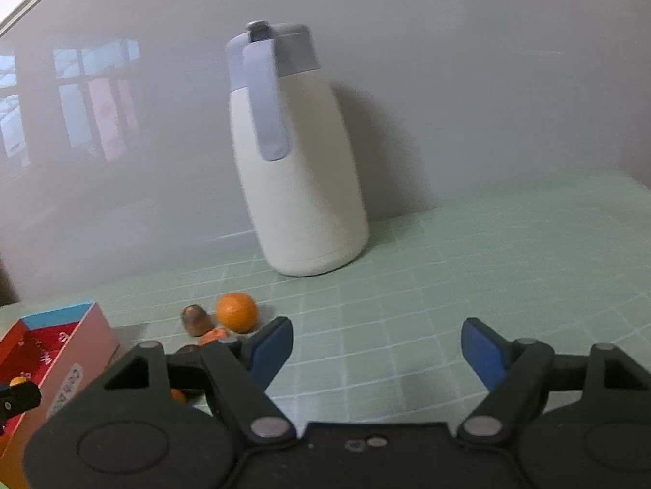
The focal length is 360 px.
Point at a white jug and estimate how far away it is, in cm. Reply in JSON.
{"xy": [299, 180], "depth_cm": 34.6}
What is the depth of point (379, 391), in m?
0.236
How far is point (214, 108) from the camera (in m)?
0.433
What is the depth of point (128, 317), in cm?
37.4
